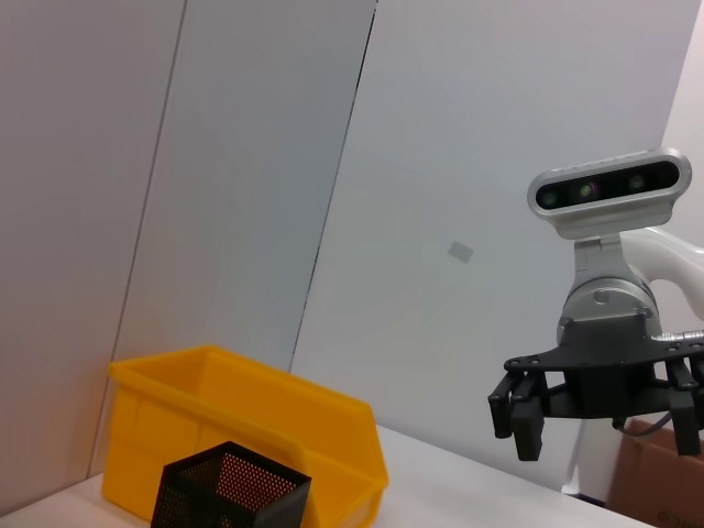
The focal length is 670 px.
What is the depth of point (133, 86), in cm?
52.8
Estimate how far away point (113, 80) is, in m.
0.509
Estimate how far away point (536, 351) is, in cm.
86.1
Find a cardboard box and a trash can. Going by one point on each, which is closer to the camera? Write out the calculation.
Cardboard box: pixel (660, 488), depth ≈ 163.3 cm
Trash can: pixel (243, 441), depth ≈ 50.4 cm
Compare the depths: 50.4 < 163.3
Answer: trash can
